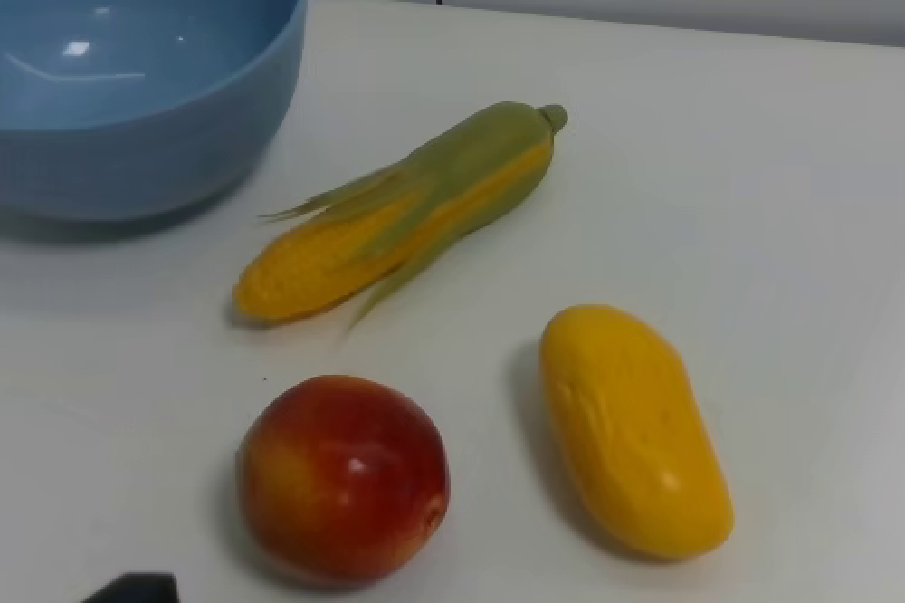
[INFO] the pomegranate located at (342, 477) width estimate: 2.9 inches
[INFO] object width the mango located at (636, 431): 2.3 inches
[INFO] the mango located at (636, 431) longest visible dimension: 4.5 inches
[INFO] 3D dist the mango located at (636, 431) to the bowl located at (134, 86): 14.1 inches
